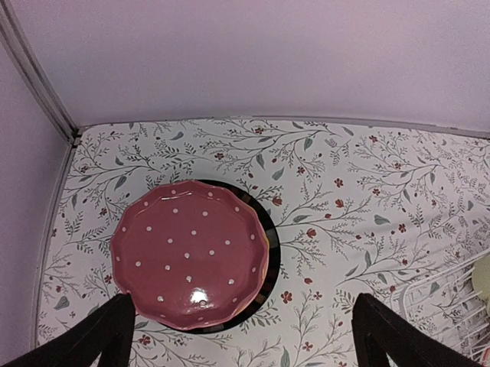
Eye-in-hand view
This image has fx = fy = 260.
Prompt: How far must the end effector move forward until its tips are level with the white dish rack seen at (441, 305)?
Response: The white dish rack seen at (441, 305): 135 mm.

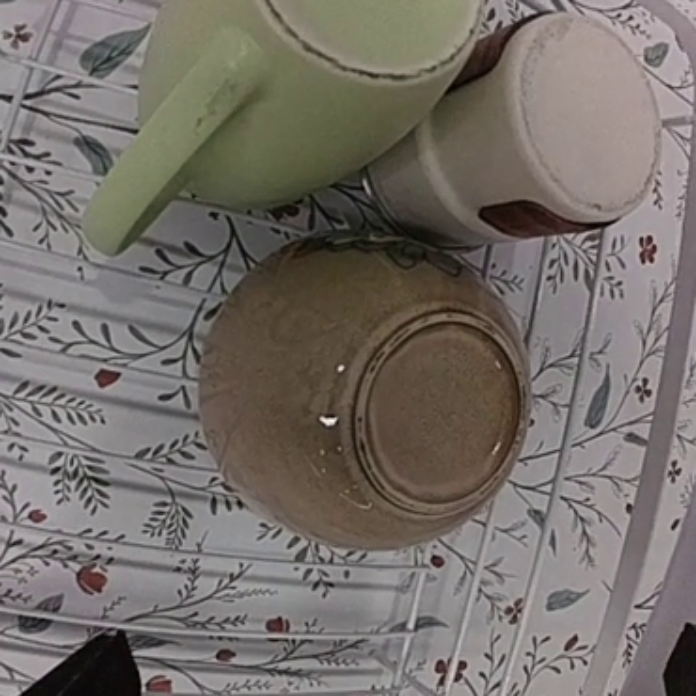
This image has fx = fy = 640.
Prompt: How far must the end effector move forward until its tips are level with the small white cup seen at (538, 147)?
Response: The small white cup seen at (538, 147): 106 mm.

